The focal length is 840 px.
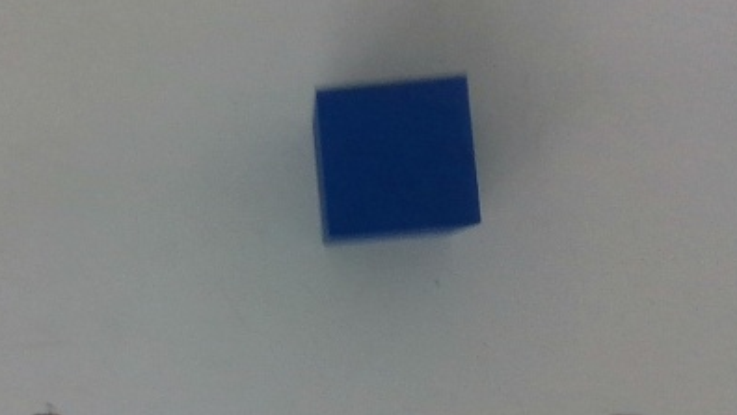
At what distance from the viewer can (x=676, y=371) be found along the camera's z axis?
32.1cm

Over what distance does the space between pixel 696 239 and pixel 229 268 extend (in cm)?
17.3

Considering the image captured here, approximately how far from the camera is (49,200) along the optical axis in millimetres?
306

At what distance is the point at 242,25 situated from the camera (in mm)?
321

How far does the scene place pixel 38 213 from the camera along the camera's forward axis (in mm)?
305

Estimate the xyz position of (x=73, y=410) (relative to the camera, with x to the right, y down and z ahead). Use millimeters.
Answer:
(-109, 75, 299)

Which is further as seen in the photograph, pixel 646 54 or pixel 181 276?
pixel 646 54

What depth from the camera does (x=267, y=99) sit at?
319 millimetres

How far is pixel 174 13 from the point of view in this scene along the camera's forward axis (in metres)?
0.319

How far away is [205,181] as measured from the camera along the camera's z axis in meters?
0.313

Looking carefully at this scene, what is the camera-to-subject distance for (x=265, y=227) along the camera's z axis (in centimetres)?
31.3

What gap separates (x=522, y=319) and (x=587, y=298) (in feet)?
0.082

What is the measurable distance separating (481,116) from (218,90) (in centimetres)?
9.9

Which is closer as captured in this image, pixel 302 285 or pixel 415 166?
pixel 415 166

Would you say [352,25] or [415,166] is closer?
[415,166]

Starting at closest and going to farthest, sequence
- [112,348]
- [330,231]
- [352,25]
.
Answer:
[330,231]
[112,348]
[352,25]

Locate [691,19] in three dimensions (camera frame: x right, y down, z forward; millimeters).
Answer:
(120, -70, 338)

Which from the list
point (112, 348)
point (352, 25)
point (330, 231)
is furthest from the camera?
point (352, 25)

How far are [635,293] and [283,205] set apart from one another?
0.438ft

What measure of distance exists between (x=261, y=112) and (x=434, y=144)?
7.9 centimetres

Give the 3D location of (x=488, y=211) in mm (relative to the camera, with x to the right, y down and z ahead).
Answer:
(44, 2, 321)

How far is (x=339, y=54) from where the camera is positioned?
323mm

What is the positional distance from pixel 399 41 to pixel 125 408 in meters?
0.172
